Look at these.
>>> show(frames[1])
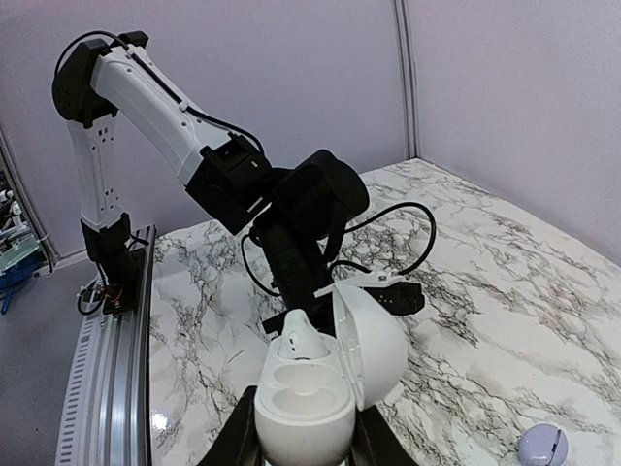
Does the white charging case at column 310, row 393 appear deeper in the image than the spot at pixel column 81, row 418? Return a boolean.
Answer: false
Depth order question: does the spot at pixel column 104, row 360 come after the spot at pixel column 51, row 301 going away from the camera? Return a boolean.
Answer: false
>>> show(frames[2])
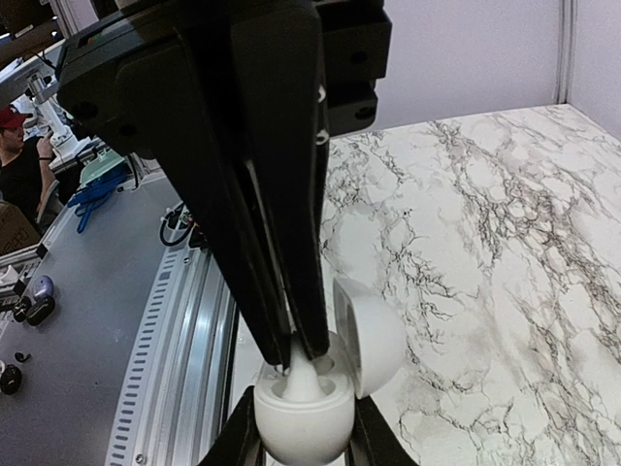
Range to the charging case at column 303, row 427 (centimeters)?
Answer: The camera sees the charging case at column 303, row 427 at a depth of 6.1 cm.
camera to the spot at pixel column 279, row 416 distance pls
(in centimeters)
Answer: The distance between the lens and the spot at pixel column 279, row 416 is 6.3 cm.
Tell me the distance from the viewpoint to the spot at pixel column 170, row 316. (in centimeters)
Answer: The spot at pixel column 170, row 316 is at a depth of 38.8 cm.
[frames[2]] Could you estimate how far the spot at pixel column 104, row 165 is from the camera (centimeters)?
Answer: The camera is separated from the spot at pixel column 104, row 165 by 75.5 cm.
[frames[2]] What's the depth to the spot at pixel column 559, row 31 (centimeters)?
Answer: The spot at pixel column 559, row 31 is at a depth of 50.1 cm.
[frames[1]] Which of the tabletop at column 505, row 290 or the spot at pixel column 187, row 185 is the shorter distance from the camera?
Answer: The nearer to the camera, of the tabletop at column 505, row 290 and the spot at pixel column 187, row 185, is the spot at pixel column 187, row 185.
